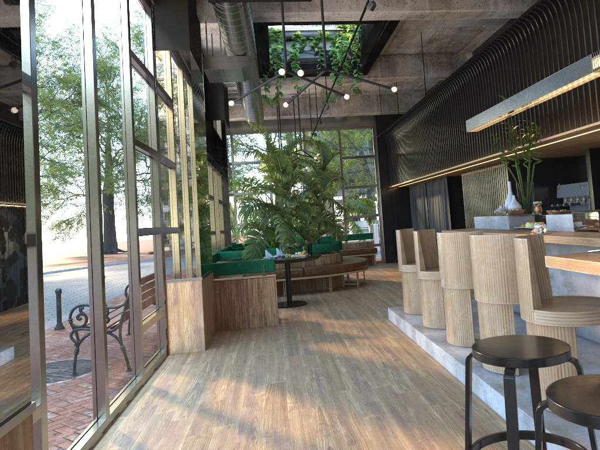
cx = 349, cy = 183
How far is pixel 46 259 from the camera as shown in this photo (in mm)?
2880

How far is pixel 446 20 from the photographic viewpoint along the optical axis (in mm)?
8618

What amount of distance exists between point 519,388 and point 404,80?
26.0 feet

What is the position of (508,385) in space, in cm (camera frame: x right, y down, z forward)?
(63, 80, 205)

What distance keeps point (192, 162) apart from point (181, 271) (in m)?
1.18

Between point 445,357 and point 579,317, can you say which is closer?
point 579,317

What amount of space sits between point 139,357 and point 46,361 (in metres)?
1.77

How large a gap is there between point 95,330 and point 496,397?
2.70 meters

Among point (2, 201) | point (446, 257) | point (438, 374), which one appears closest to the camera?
point (2, 201)

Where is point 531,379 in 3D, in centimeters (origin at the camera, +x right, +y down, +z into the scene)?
(86, 93, 247)

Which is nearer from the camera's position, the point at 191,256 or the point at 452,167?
the point at 191,256

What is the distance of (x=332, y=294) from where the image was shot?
8.99 meters

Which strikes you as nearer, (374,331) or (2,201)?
(2,201)

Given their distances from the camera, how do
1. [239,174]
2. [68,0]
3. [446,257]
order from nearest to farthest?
[68,0]
[446,257]
[239,174]

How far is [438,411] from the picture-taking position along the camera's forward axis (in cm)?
341

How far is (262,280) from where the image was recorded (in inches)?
262

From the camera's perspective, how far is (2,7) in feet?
5.50

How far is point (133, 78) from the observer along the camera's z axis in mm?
4973

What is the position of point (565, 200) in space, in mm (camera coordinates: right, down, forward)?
(3312, 257, 7993)

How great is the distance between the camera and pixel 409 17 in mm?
7114

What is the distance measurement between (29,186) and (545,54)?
5.30 metres

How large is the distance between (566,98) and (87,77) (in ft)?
15.0

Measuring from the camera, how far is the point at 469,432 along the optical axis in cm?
235
